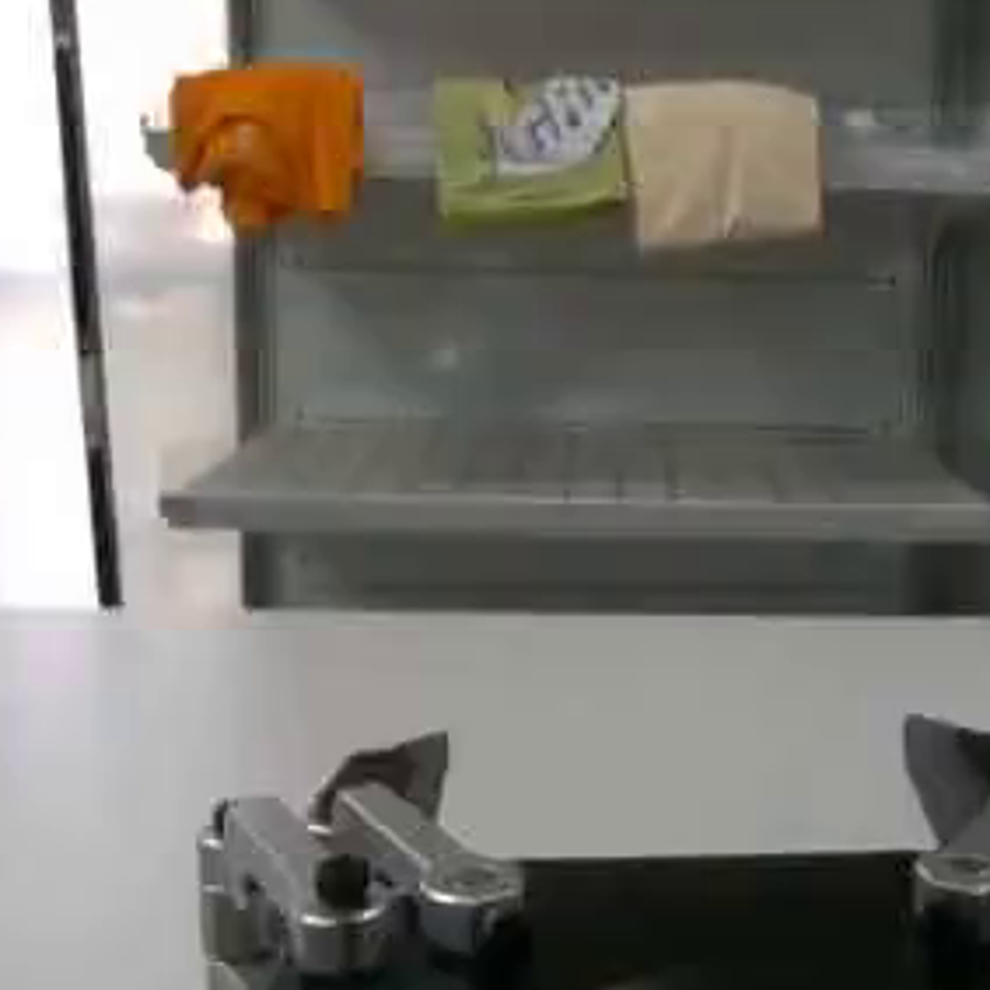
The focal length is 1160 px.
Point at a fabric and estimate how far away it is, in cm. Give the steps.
Pixel: (267, 120)
Edges: (173, 146), (358, 146)
Size in the image = 358 − 173 = 185 px
Actual size ≈ 18.4 cm
Depth = focal length × actual size ÷ size in the image = 1160 × 18.4 ÷ 185 = 115.4 cm
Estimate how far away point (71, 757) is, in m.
0.49
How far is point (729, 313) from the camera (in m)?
1.56
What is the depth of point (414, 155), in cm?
116.2
